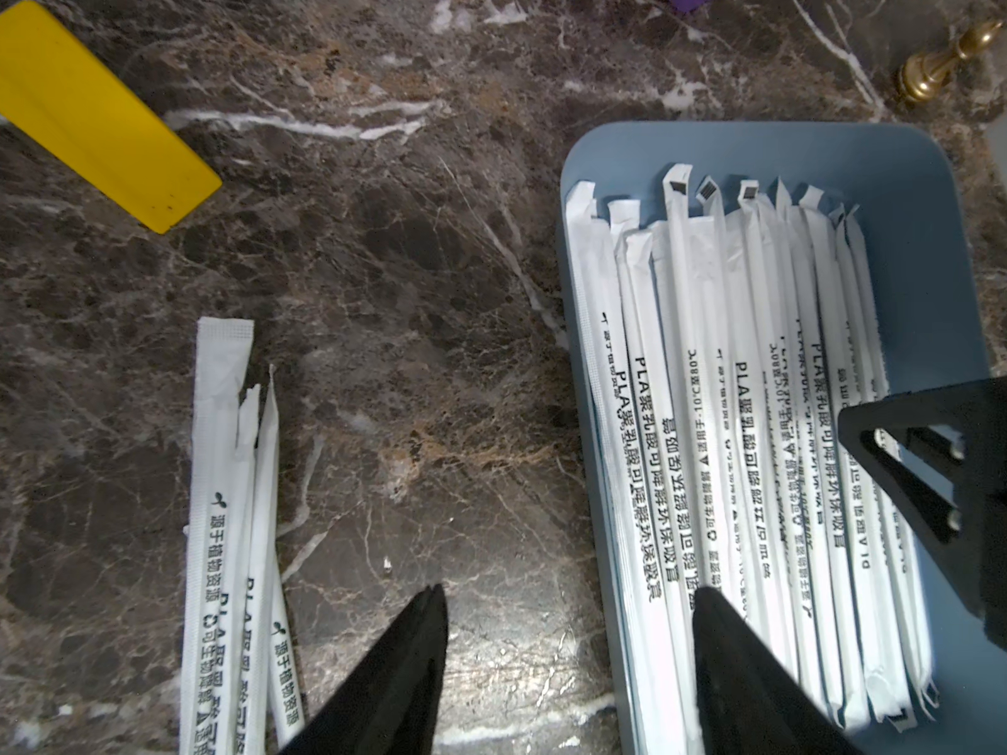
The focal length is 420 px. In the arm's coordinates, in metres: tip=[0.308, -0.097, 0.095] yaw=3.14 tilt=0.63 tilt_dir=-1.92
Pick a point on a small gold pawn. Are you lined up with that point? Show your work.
Small gold pawn: pixel (924, 74)
Where the gripper would land if lowered vertically: (512, 522)
Error right in the picture ≈ 0.225 m
Error up in the picture ≈ 0.215 m
Picture right, in the arm's axes = (cos(yaw), sin(yaw)) = (cos(3.14), sin(3.14)) = (-1.000, 0.002)
Picture up, in the arm's axes = (-sin(yaw), cos(yaw)) = (-0.002, -1.000)
Move = error right · picture right + error up · picture up = 0.225 · (-1.000, 0.002) + 0.215 · (-0.002, -1.000) = (-0.225, -0.215) m
Goal = tip + move = (0.308, -0.097) + (-0.225, -0.215) = (0.083, -0.312) m
Length of the move = √((-0.225)² + (-0.215)²) = 0.311 m
Lined up (within 0.02 m)? 0.311 ≥ 0.02, so no
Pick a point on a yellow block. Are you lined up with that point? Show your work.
Yellow block: pixel (60, 77)
Where the gripper would land if lowered vertically: (512, 522)
Error right in the picture ≈ -0.140 m
Error up in the picture ≈ 0.135 m
Picture right, in the arm's axes = (cos(yaw), sin(yaw)) = (cos(3.14), sin(3.14)) = (-1.000, 0.002)
Picture up, in the arm's axes = (-sin(yaw), cos(yaw)) = (-0.002, -1.000)
Move = error right · picture right + error up · picture up = -0.140 · (-1.000, 0.002) + 0.135 · (-0.002, -1.000) = (0.140, -0.135) m
Goal = tip + move = (0.308, -0.097) + (0.140, -0.135) = (0.448, -0.232) m
Length of the move = √(0.140² + (-0.135)²) = 0.194 m
Lined up (within 0.02 m)? 0.194 ≥ 0.02, so no
